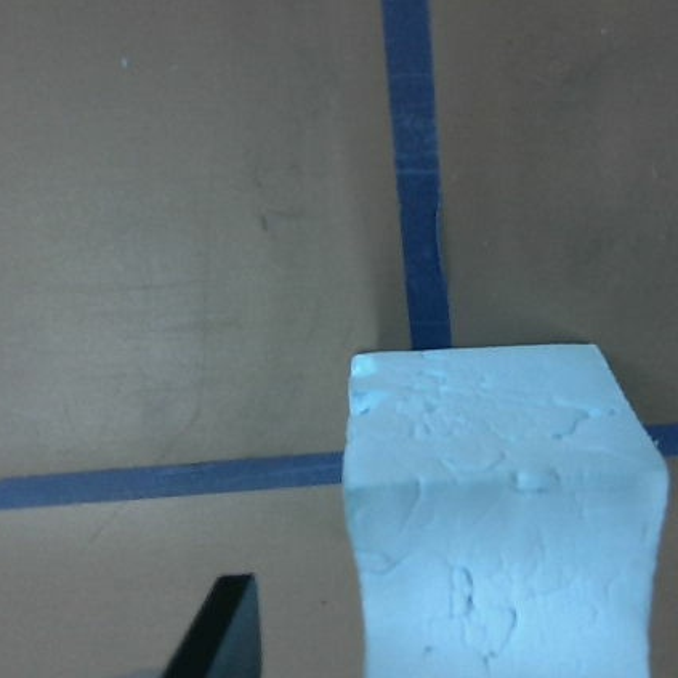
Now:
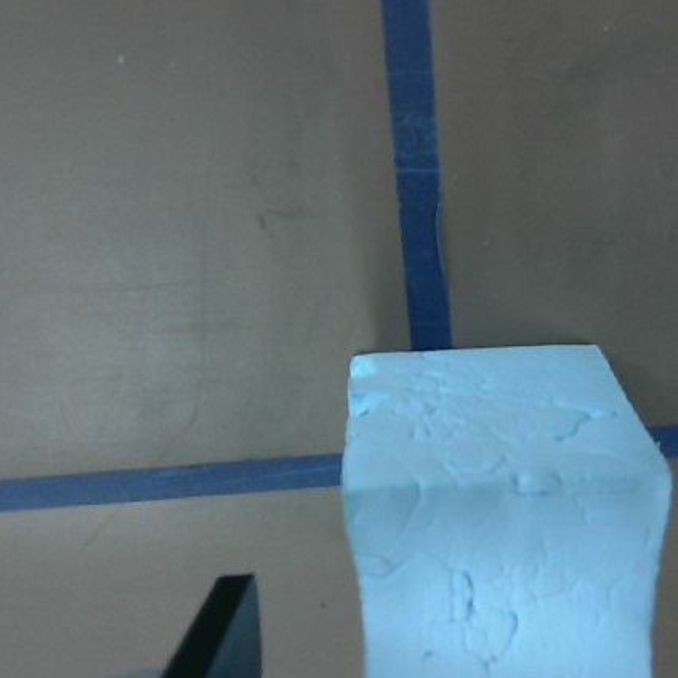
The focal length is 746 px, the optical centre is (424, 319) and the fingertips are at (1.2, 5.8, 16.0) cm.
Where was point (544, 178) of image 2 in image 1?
[539, 183]
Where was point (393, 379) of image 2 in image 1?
[394, 377]
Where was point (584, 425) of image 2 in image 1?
[582, 423]
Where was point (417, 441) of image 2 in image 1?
[417, 439]
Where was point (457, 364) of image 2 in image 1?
[457, 363]
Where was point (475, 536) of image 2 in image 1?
[475, 532]
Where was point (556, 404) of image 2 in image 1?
[556, 403]
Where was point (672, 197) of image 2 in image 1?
[670, 198]
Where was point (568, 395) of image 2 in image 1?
[567, 393]
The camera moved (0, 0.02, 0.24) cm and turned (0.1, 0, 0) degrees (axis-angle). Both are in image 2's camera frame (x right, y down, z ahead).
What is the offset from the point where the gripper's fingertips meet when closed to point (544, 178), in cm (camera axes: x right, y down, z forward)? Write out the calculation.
Same point in image 1: (539, 183)
Lens distortion: small
Without the rotation = (539, 183) rotated by (-0.1, 0, 0) degrees = (539, 184)
Parallax in y = 184 - 178 = 6 px, too small to triangulate
Depth by eye: about 16.5 cm
Right of the camera = (x - centre x) * depth / focal length = (544 - 424) * 16.5 / 746 = 2.7 cm
Down from the camera = (y - centre y) * depth / focal length = (178 - 319) * 16.5 / 746 = -3.1 cm
From the fingertips = (right, down, depth) - fingertips = (2.7, -3.1, 16.5) - (1.2, 5.8, 16.0) = (1.5, -8.9, 0.5) cm
If I closed now, would that point be between the fingertips? no
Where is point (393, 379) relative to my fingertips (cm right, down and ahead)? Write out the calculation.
Same point in image 1: (394, 377)
Lens distortion: small
Without the rotation = (394, 377) rotated by (-0.1, 0, 0) degrees = (394, 378)
Parallax in x = 394 - 393 = 1 px, too small to triangulate
Depth by eye: about 16.7 cm
Right of the camera = (x - centre x) * depth / focal length = (393 - 424) * 16.7 / 746 = -0.7 cm
Down from the camera = (y - centre y) * depth / focal length = (379 - 319) * 16.7 / 746 = 1.3 cm
From the fingertips = (right, down, depth) - fingertips = (-0.7, 1.3, 16.7) - (1.2, 5.8, 16.0) = (-1.9, -4.5, 0.7) cm
If I closed now, would that point be between the fingertips? no
